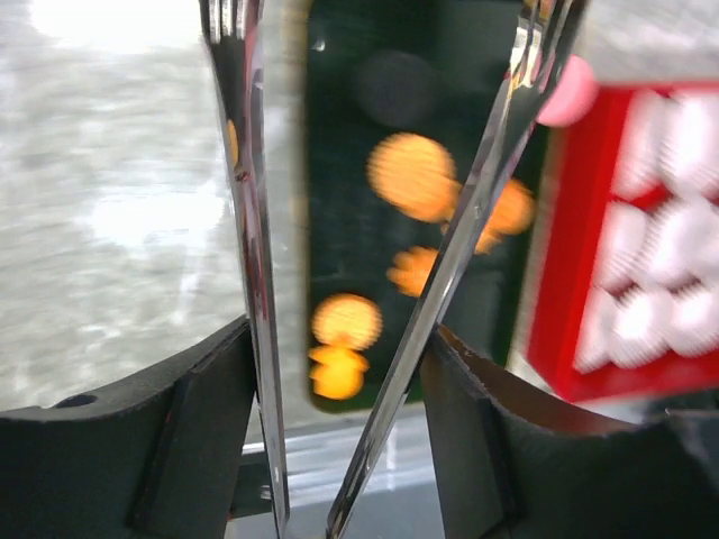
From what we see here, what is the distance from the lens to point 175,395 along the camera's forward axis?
0.266 feet

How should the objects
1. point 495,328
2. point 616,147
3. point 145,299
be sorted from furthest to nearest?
point 495,328 > point 145,299 > point 616,147

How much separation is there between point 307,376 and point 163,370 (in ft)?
0.873

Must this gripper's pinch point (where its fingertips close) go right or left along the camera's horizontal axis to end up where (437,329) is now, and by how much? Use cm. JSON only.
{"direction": "right", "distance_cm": 2.9}

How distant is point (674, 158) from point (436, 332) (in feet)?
1.052

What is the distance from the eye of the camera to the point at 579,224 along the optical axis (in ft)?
1.045

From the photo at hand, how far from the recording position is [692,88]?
0.281 m

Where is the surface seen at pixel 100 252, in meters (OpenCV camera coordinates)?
(-0.173, -0.014, 0.294)

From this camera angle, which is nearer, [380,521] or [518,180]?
[518,180]

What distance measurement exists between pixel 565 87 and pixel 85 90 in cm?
29.6

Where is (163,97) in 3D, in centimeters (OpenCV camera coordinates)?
(-11.7, -10.6, 26.3)

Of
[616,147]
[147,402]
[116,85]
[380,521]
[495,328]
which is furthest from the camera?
[380,521]

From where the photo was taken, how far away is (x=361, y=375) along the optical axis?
377 mm

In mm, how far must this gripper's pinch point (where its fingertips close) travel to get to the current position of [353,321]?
190

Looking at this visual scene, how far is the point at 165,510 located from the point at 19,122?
0.894ft

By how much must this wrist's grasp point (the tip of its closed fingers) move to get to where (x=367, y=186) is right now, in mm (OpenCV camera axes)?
(13, -78, 161)

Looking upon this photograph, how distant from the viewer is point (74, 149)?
265 millimetres

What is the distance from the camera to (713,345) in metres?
0.421

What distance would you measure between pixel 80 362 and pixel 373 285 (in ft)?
0.744

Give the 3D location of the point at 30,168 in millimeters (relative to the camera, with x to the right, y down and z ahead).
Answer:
(-199, -63, 264)

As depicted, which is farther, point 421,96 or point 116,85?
point 421,96

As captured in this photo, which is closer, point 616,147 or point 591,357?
point 616,147

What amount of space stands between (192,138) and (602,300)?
34.4 centimetres

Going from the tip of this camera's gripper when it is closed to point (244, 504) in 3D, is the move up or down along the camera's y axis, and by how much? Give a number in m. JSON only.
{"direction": "down", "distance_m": 0.200}

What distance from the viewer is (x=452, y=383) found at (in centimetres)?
9.8

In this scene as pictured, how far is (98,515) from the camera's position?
0.062m

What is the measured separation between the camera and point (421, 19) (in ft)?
0.893
